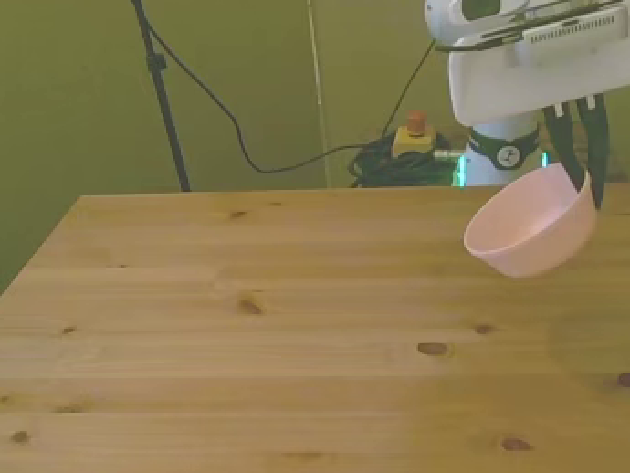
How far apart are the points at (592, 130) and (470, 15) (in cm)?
14.3
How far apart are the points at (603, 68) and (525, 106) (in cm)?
6.9
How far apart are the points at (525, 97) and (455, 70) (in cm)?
6.2
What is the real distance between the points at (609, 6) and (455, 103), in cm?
14.2
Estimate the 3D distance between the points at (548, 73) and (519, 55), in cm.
2.8
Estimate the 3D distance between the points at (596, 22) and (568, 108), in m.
0.071
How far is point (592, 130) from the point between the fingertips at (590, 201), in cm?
6.5
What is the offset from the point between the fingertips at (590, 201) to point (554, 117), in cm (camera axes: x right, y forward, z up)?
-3.9, -2.9, 6.9
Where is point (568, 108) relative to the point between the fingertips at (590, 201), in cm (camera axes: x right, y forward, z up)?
-2.7, -3.2, 7.6
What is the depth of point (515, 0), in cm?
56.1
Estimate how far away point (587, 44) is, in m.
0.586
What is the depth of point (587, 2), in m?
0.579
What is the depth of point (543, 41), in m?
0.589
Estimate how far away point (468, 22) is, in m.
0.573
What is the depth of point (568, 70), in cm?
59.2
